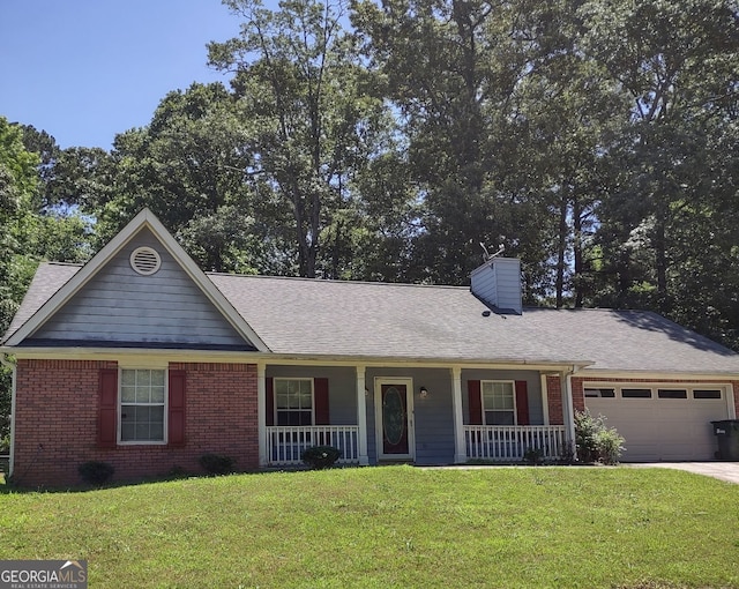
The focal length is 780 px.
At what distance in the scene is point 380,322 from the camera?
62.0ft

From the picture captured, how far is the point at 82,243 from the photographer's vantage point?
38.2m

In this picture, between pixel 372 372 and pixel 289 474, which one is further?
pixel 372 372

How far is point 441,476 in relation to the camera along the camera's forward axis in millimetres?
13203

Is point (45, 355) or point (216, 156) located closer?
point (45, 355)

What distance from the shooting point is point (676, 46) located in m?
30.6

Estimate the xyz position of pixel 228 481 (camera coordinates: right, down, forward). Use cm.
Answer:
(-230, 304, 1273)

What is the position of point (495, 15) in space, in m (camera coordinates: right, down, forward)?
(5.92, -13.06, 36.59)

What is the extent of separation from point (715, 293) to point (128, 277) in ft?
75.9

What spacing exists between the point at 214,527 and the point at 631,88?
28912 millimetres

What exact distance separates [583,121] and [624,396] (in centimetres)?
1833

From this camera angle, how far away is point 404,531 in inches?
389

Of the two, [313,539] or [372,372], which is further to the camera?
[372,372]

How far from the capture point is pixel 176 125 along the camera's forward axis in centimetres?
3750

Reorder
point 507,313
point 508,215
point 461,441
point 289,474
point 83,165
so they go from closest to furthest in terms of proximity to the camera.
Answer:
point 289,474 → point 461,441 → point 507,313 → point 508,215 → point 83,165

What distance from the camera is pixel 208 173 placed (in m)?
37.6

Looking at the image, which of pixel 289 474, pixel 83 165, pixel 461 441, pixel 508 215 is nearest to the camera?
pixel 289 474

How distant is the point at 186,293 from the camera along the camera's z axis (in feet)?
51.6

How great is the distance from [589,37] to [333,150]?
42.9ft

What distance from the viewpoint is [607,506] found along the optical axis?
1162 cm

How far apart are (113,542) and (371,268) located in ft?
87.5

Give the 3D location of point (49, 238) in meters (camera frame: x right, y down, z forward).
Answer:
(-14.65, -2.56, 35.72)

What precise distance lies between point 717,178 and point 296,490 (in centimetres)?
2145
